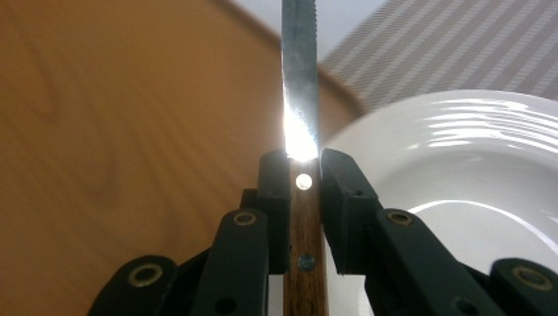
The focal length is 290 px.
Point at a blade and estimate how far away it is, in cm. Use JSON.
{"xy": [304, 105], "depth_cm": 9.5}
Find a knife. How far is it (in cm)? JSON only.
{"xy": [304, 295], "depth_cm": 8.2}
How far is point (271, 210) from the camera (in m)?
0.076
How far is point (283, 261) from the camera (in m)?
0.078
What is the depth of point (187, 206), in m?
0.169
